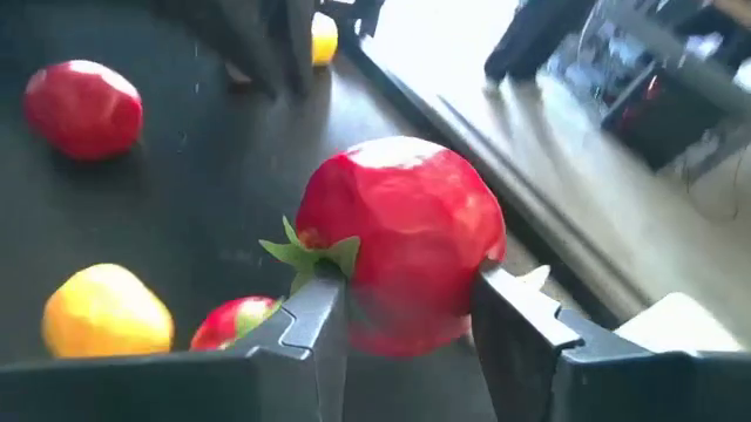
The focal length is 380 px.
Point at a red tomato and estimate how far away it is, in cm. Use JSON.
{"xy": [401, 258], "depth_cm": 9.2}
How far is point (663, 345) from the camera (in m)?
0.266
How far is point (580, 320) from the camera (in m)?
0.071
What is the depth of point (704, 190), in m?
2.469
